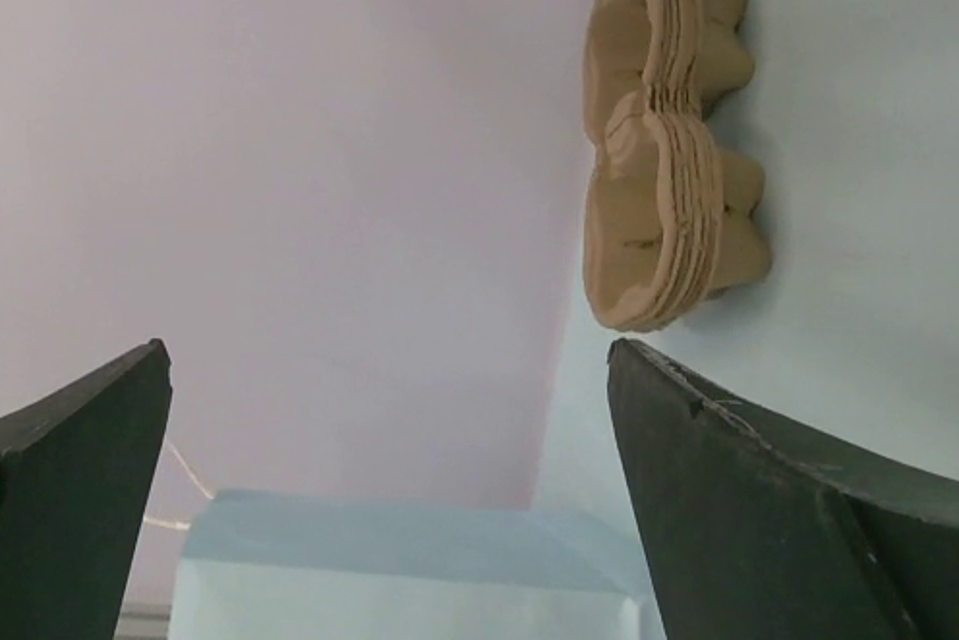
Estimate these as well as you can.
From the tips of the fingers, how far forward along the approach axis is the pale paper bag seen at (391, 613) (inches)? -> 0.6 inches.
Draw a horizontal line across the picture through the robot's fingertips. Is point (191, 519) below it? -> Yes.
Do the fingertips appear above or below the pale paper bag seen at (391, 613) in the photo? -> Above.
